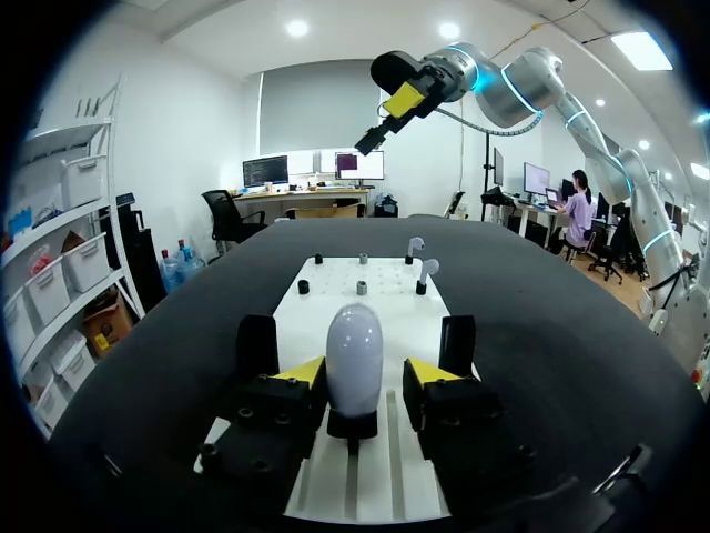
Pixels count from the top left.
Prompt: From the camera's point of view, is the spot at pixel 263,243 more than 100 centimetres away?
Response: no

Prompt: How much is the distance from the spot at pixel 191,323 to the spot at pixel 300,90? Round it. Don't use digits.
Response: three hundred eleven centimetres

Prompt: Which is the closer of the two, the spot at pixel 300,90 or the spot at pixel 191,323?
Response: the spot at pixel 191,323

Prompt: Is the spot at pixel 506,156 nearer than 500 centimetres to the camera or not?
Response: yes

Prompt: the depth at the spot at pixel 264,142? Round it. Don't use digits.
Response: two hundred forty-five centimetres

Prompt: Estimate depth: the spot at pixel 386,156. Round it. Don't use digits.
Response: two hundred fifty-five centimetres

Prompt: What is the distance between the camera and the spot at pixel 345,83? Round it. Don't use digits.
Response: two hundred fifteen centimetres

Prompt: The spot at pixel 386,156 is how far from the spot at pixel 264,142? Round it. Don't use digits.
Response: one hundred fifty-six centimetres

